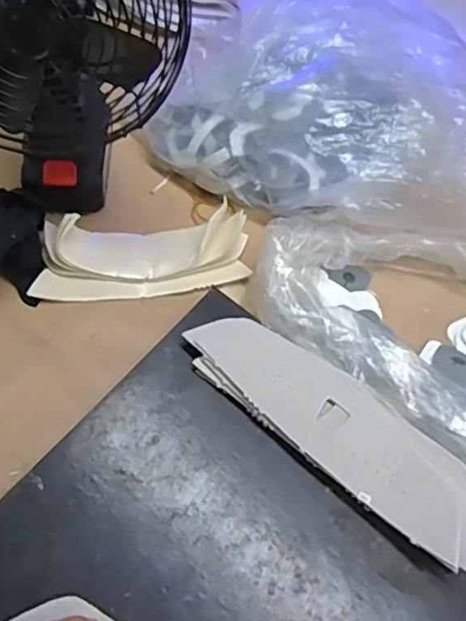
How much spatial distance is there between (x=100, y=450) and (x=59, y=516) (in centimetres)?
5.0

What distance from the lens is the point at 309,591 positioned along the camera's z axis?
0.384m

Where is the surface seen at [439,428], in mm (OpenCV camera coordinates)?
(137, 78, 433)

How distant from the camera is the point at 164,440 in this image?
41.5 cm

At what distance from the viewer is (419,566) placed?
1.315 feet

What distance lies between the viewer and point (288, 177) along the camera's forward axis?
0.568 m

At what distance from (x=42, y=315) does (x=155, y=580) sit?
0.221 m

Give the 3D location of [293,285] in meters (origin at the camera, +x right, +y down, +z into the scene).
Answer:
(0.045, -0.021, 0.467)

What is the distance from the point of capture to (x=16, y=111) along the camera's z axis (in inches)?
15.09

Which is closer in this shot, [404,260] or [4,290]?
[4,290]

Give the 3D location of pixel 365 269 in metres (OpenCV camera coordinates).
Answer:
(0.115, -0.039, 0.538)

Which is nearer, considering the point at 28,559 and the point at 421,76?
the point at 28,559

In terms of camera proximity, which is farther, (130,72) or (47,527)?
(130,72)

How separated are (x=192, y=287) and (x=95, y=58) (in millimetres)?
207

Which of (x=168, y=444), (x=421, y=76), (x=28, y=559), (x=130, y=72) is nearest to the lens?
(x=28, y=559)

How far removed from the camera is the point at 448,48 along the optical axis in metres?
0.537

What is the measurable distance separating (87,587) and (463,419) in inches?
10.67

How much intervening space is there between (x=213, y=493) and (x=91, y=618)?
0.106m

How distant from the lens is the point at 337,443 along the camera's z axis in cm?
41.2

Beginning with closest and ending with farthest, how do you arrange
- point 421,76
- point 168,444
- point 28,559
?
point 28,559, point 168,444, point 421,76

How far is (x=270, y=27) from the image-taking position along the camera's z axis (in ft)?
1.630

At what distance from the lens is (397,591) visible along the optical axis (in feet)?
1.285

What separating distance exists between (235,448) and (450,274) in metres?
0.258
